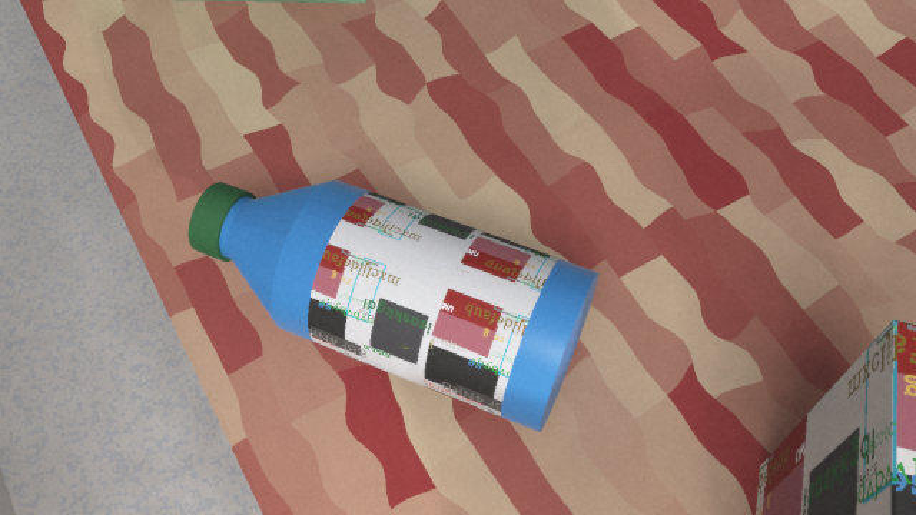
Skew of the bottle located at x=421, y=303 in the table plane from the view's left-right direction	23°
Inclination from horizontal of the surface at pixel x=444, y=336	45°
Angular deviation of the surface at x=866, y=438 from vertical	0°
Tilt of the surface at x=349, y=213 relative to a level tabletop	12°
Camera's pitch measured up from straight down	31°
